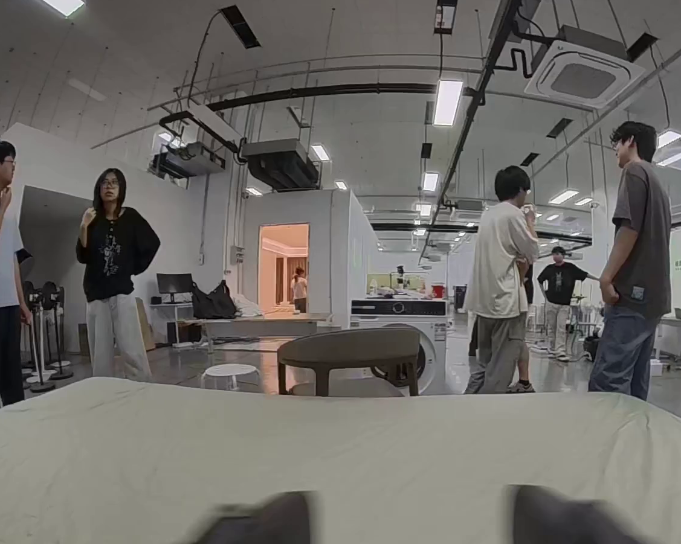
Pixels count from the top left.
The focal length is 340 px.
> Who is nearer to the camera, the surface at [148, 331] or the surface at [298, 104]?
surface at [148, 331]
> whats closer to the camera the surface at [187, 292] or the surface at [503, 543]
surface at [503, 543]
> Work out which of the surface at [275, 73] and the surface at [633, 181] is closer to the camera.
surface at [633, 181]
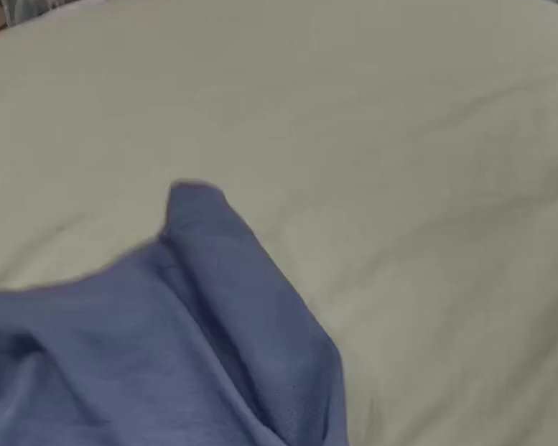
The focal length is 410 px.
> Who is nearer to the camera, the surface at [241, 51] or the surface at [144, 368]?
surface at [144, 368]
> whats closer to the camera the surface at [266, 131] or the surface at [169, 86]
surface at [266, 131]
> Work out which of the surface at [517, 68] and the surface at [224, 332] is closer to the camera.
surface at [224, 332]
